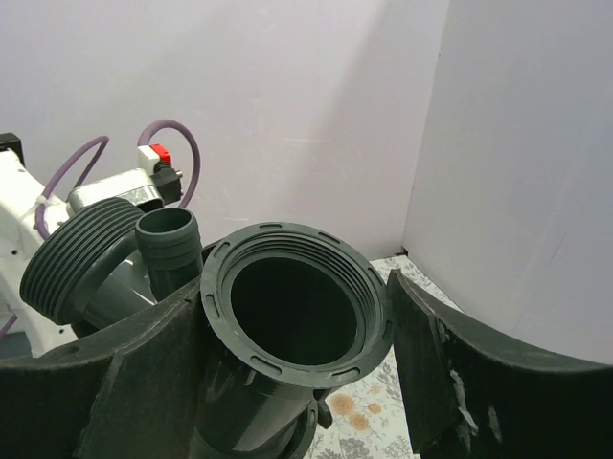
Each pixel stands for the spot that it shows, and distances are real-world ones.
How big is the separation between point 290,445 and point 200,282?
114 millimetres

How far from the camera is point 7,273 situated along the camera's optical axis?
1.501 feet

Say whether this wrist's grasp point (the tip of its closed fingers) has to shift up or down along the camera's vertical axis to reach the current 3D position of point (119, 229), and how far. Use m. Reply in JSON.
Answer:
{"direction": "up", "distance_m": 0.021}

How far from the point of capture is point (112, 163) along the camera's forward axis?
2.406 ft

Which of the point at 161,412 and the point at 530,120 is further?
the point at 530,120

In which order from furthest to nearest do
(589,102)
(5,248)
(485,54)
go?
(485,54) → (589,102) → (5,248)

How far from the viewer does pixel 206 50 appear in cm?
69.5

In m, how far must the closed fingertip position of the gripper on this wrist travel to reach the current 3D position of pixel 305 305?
0.019

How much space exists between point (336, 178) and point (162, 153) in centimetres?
72.0

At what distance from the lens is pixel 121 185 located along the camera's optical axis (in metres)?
0.198

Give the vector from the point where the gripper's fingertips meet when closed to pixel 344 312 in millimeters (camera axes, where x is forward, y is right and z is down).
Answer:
(0, 16, 12)

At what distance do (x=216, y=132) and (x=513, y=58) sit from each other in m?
0.588

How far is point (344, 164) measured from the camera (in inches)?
35.98

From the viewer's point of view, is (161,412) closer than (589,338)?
Yes

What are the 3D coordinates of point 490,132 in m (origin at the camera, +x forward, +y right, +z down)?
(0.761, 0.375, -0.207)

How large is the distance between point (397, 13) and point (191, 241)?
2.681 feet

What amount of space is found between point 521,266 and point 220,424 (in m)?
0.742

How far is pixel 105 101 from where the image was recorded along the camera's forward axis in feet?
2.225

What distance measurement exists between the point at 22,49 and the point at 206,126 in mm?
312

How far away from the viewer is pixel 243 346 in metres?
0.112

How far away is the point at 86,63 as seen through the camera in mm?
641

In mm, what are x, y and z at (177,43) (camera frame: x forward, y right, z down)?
(675, -234, -345)

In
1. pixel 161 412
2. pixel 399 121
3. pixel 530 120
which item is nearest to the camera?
pixel 161 412

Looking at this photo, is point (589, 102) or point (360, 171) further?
point (360, 171)

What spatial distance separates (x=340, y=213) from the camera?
0.981m

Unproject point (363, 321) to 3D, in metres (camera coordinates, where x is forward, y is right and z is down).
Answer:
(0.139, 0.021, 0.033)

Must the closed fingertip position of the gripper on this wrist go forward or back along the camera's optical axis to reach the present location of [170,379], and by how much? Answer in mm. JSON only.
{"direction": "back", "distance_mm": 57}
